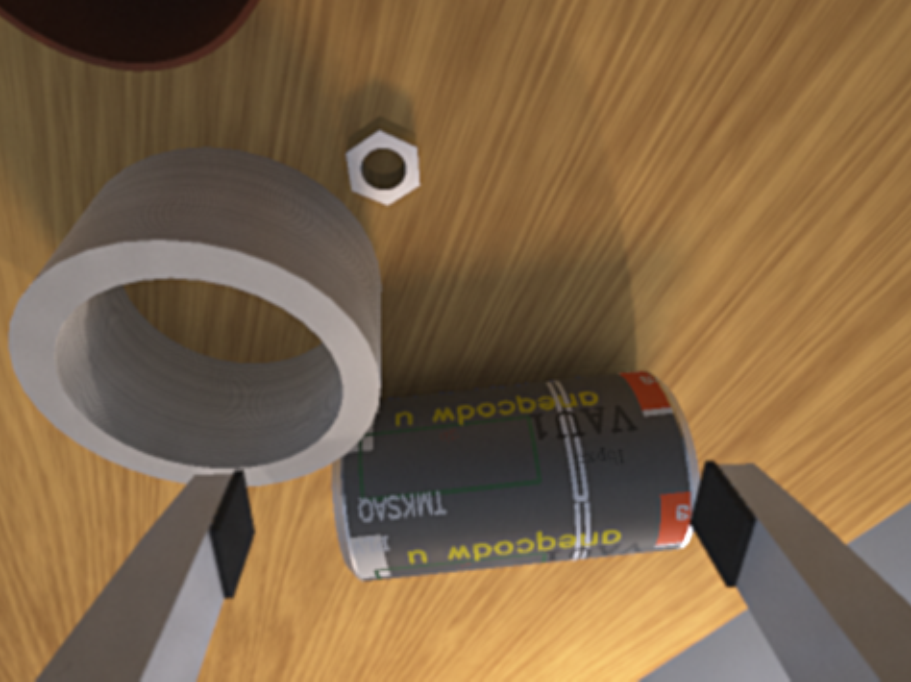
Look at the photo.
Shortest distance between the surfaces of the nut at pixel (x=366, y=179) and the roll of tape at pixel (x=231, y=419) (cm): 0.9
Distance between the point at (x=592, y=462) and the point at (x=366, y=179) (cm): 11.4
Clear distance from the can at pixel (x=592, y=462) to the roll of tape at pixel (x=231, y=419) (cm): 0.5
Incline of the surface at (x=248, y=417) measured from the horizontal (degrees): 90
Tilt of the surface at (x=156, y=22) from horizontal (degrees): 89
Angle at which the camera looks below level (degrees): 47
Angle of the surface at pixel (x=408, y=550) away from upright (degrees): 75
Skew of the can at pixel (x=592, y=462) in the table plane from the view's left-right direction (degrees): 4
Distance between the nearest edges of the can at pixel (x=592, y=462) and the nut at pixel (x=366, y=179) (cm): 7.7
